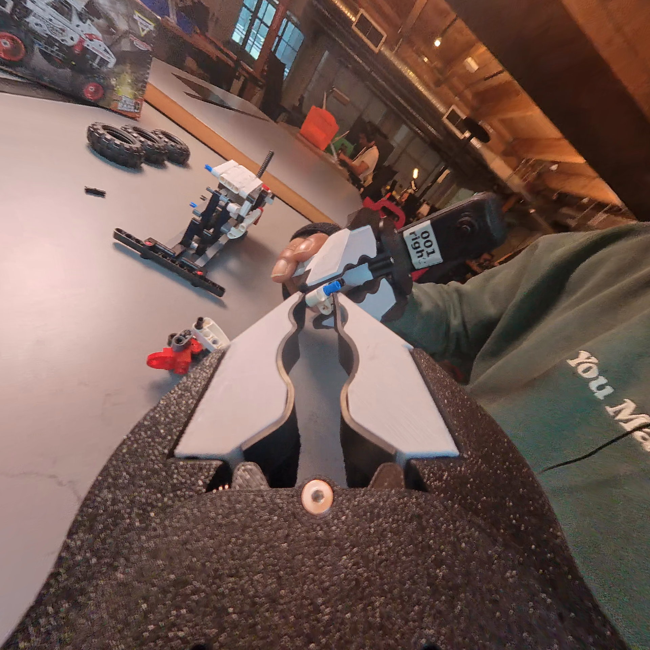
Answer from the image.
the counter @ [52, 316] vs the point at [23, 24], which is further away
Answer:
Farther: the point at [23, 24]
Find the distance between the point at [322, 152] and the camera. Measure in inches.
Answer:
Estimated at 111.1 in.
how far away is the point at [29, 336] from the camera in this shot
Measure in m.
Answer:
Somewhere near 0.154 m.
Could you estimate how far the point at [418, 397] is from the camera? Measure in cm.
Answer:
Roughly 7.8 cm.
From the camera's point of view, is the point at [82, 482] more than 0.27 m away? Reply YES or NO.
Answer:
NO
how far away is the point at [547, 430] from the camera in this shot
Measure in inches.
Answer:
Looks like 8.5 in.
